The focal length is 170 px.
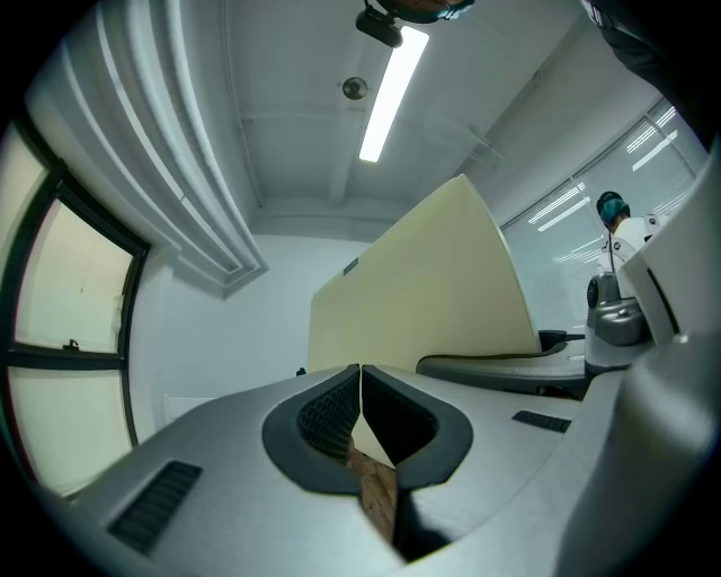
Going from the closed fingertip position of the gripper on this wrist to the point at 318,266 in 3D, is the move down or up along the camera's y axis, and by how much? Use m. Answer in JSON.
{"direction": "up", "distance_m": 0.317}

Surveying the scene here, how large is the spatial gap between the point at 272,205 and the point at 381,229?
188.3 centimetres

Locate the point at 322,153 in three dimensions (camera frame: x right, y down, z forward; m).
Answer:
(-0.541, -1.837, 1.973)

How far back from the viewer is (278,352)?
1.753m

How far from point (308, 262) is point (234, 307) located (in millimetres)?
1085

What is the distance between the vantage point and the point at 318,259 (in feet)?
7.336

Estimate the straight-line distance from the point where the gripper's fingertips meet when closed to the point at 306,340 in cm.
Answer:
197.3

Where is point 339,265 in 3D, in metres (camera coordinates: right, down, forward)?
(-0.302, -0.286, 2.286)

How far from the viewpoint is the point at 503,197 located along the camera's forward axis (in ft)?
6.369

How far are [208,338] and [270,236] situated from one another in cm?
152.3

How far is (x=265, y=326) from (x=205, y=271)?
2.947ft

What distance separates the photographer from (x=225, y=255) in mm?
1650

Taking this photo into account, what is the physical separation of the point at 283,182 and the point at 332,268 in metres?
1.656

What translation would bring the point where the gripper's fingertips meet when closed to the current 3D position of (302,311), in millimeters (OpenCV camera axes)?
(-723, 251, 1861)

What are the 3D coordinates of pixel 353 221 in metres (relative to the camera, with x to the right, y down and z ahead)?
(-0.145, -1.087, 2.733)

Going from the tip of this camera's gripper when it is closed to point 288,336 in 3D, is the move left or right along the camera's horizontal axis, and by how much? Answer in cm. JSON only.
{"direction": "left", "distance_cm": 85.3}

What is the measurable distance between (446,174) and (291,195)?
2636 mm

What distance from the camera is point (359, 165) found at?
222.5 cm

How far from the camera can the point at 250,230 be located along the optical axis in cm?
224.9

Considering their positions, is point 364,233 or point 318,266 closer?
point 318,266

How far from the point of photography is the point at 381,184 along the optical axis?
2582 millimetres

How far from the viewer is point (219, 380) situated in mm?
1450

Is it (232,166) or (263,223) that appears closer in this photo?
(232,166)

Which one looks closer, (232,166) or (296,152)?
(232,166)

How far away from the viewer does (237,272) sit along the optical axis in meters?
1.903
